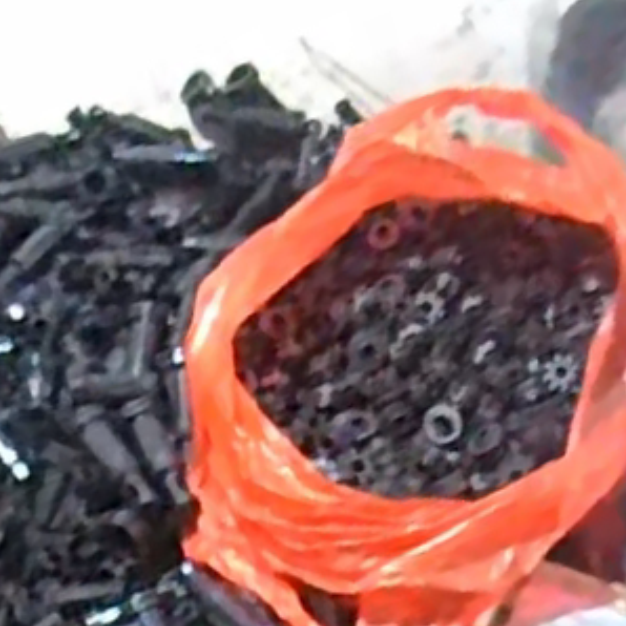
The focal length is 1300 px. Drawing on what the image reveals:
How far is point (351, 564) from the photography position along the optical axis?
1.847ft

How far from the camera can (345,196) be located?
2.248 ft

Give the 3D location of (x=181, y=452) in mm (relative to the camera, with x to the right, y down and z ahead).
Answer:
(-64, 69, 640)

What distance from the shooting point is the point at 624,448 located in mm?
586

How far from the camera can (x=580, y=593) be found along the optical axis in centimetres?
58.4

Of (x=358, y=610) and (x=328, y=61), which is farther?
(x=328, y=61)

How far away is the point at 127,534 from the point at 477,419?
0.576 ft

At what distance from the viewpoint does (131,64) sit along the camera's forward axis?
887 mm

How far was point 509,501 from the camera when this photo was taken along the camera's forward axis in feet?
1.843

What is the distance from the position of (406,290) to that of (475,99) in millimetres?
107

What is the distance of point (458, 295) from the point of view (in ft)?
2.253

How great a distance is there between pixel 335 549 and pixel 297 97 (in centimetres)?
41.3

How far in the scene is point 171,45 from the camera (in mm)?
881

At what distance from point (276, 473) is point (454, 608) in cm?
9.8

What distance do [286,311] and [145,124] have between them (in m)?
0.249

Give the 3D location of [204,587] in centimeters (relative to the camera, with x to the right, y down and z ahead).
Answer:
(-4.9, 12.6, 59.6)

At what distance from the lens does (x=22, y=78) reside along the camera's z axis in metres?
0.885

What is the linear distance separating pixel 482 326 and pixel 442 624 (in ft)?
0.561

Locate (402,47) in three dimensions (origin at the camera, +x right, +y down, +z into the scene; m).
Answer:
(0.061, -0.178, 0.884)
